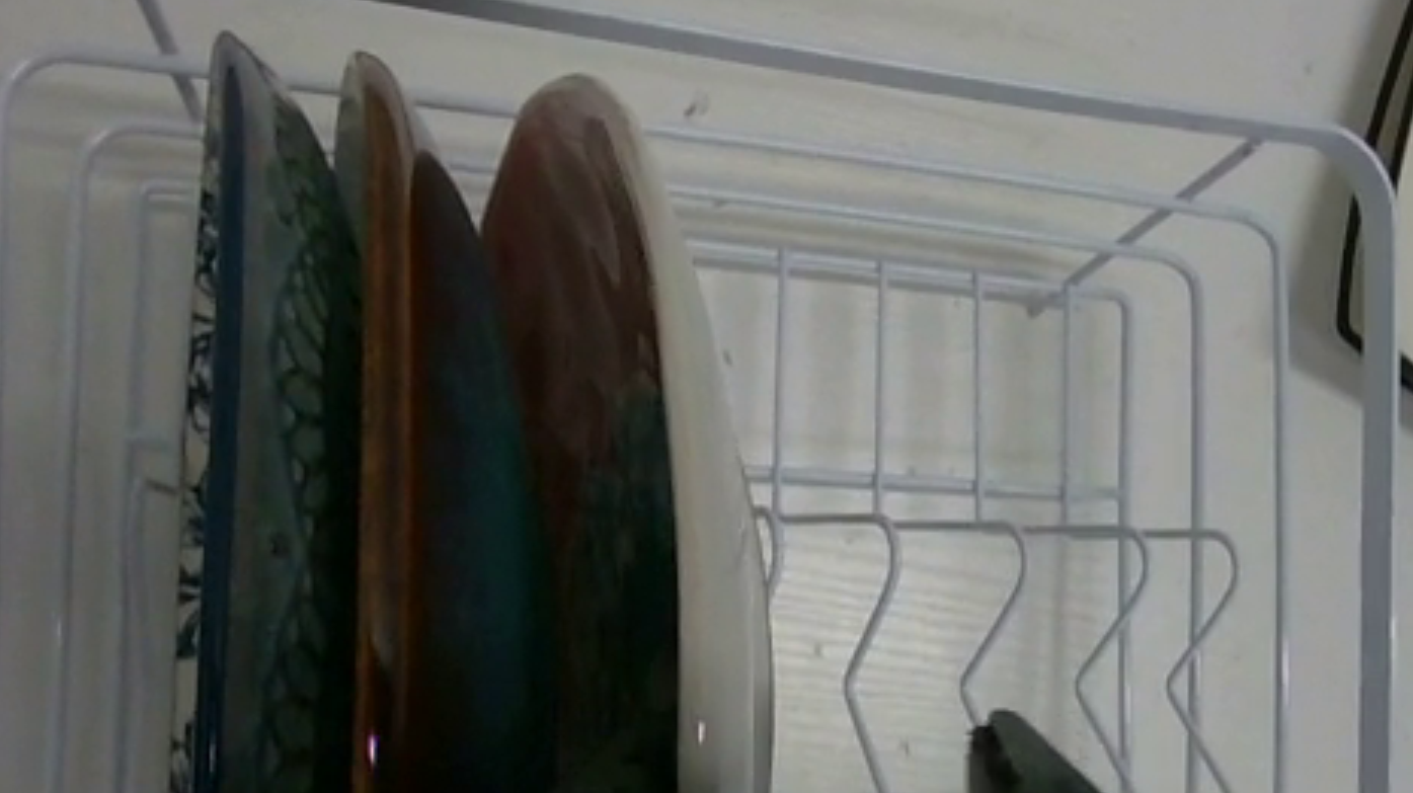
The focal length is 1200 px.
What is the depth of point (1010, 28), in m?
0.38
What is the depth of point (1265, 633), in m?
0.40
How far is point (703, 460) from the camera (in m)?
0.13
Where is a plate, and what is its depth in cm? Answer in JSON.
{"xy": [259, 739], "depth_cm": 11.0}
